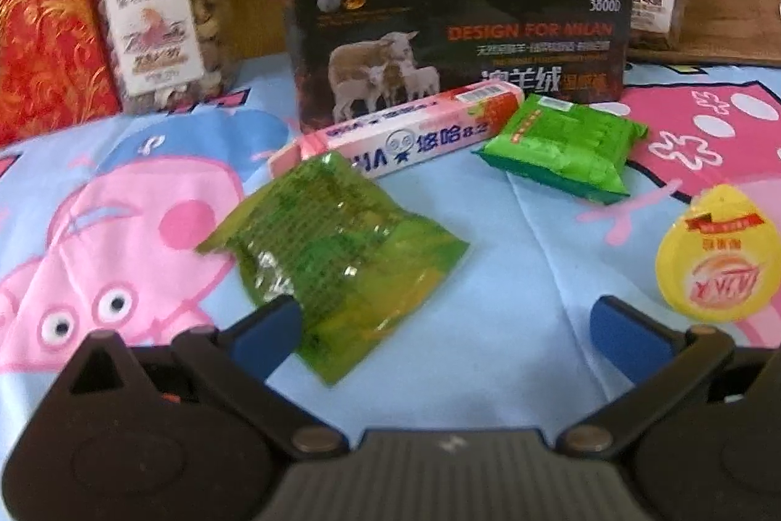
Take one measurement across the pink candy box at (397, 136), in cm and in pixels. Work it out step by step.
Physical size ≈ 2.9 cm
Edge pixels: (388, 108), (407, 166)
Size in pixels = sqrt((407 - 388)^2 + (166 - 108)^2) = 61 px
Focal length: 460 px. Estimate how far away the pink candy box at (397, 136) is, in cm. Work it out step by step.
Distance = focal length * physical size / size in pixels = 460 * 2.9 / 61 = 21.9 cm
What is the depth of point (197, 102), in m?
0.29
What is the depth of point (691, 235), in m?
0.14
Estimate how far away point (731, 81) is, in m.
0.32
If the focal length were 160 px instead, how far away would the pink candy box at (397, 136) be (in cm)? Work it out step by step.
Distance = focal length * physical size / size in pixels = 160 * 2.9 / 61 = 7.6 cm
